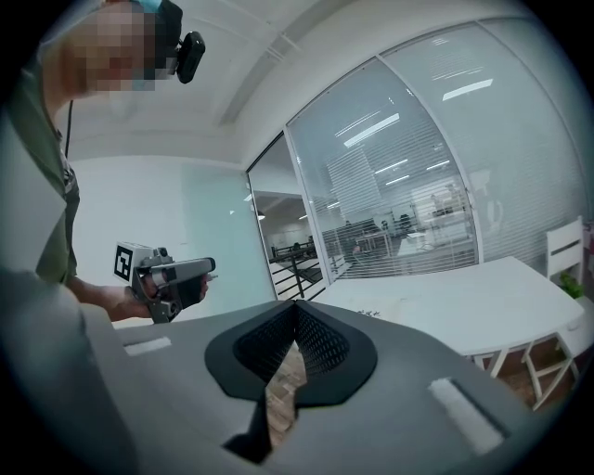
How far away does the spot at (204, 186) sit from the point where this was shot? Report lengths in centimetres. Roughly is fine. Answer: 148 centimetres
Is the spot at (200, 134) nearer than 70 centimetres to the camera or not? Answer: no
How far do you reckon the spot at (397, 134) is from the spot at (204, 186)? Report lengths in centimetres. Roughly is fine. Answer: 195 centimetres
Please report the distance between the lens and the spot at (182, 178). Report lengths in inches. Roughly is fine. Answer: 52 inches
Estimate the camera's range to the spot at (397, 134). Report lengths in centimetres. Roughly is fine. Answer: 66 centimetres
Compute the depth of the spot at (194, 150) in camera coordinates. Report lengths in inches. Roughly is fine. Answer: 57 inches
